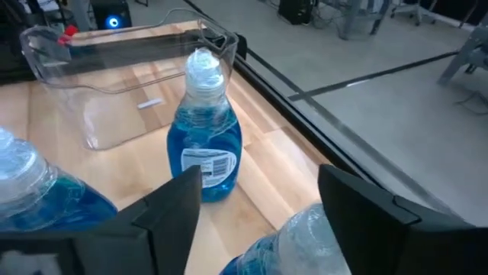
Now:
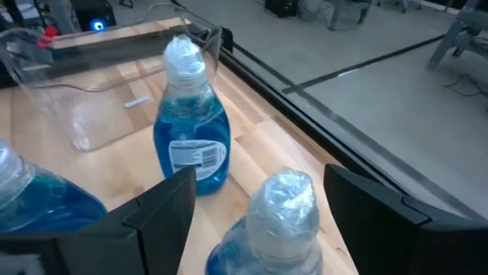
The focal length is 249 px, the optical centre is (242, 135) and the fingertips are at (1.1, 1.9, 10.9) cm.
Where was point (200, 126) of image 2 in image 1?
[214, 136]
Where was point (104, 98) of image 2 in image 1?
[119, 99]
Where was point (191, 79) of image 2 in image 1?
[209, 91]
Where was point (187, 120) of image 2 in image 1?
[201, 130]
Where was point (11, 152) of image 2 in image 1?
[37, 155]
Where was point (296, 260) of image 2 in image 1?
out of view
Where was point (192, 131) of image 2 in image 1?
[206, 140]
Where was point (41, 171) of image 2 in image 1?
[62, 174]
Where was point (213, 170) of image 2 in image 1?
[222, 179]
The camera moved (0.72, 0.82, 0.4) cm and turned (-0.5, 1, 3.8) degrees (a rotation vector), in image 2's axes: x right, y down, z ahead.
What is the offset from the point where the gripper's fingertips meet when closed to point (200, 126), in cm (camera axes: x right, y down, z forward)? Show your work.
In image 1: (214, 136)
Lens distortion: small, but there's too little parallax to triangulate reliably
Estimated depth ≈ 21.1 cm
Right of the camera = (x - centre x) · depth / focal length = (200 - 242) · 21.1 / 249 = -3.6 cm
Down from the camera = (y - centre y) · depth / focal length = (126 - 135) · 21.1 / 249 = -0.8 cm
Offset = (right, down, depth) - fingertips = (-3.6, -0.8, 21.1) - (1.1, 1.9, 10.9) = (-4.7, -2.7, 10.2) cm
If I closed now, would that point be between the fingertips? no
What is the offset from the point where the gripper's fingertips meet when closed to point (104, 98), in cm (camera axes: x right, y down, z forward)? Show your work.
In image 1: (119, 99)
Lens distortion: small
Corrected for the turn = (119, 99) rotated by (0.5, -1, -3.8) degrees = (111, 105)
Disparity in x = 111 - 104 = 7 px, too small to triangulate
Estimated depth ≈ 29.5 cm
Right of the camera = (x - centre x) · depth / focal length = (104 - 242) · 29.5 / 249 = -16.3 cm
Down from the camera = (y - centre y) · depth / focal length = (98 - 135) · 29.5 / 249 = -4.4 cm
Offset = (right, down, depth) - fingertips = (-16.3, -4.4, 29.5) - (1.1, 1.9, 10.9) = (-17.4, -6.3, 18.6) cm
If I closed now, would that point be between the fingertips? no
